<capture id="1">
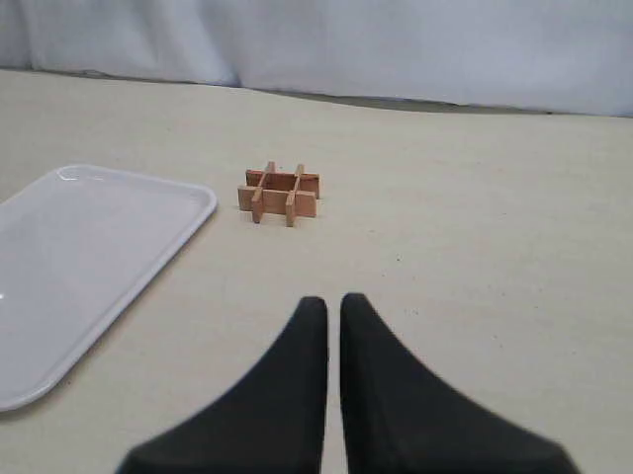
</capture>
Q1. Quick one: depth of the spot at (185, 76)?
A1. Looks like 736 millimeters.

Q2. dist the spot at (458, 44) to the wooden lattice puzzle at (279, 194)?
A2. I'd say 325 millimeters.

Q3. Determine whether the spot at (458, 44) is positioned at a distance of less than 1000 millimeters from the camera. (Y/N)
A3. Y.

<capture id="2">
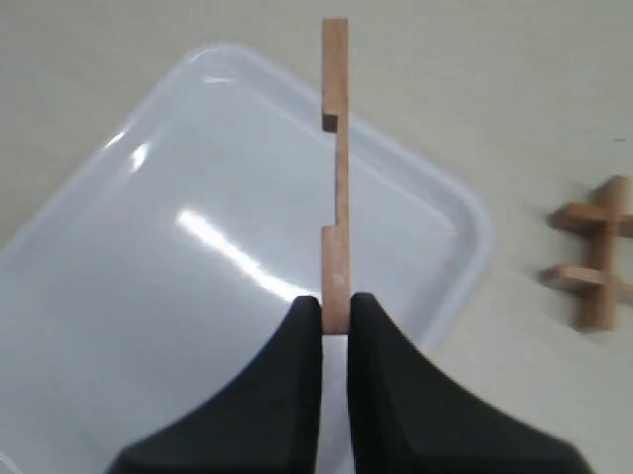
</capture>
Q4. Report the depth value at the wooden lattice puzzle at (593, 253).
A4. It's about 242 millimeters away.

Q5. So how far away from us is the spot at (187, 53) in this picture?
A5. Depth: 286 millimeters.

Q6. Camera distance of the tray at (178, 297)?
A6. 245 millimeters.

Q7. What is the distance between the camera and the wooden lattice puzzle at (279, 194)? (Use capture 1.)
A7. It's about 459 millimeters away.

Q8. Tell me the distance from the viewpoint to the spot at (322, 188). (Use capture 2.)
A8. 262 millimeters, roughly.

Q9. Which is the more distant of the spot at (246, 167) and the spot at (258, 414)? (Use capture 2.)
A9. The spot at (246, 167) is more distant.

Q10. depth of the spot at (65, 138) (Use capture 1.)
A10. Somewhere near 597 millimeters.

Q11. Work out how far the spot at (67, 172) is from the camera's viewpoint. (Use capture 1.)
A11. Around 523 millimeters.

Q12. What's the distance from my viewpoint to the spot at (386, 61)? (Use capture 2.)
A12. Roughly 286 millimeters.

